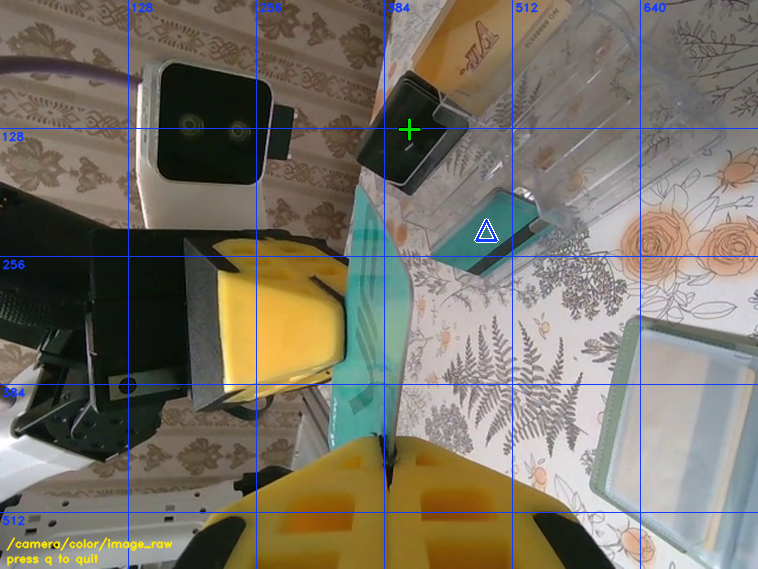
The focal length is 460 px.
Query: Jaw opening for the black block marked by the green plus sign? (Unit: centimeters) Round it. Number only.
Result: 6
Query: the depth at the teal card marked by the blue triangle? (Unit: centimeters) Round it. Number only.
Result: 33
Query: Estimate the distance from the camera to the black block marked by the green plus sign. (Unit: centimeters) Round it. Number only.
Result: 33
